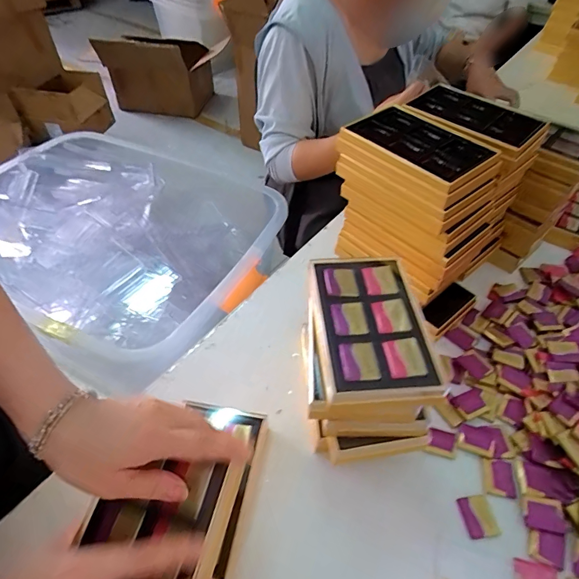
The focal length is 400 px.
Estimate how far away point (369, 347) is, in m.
0.388
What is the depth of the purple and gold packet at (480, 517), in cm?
42.5
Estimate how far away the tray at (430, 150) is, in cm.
48.1
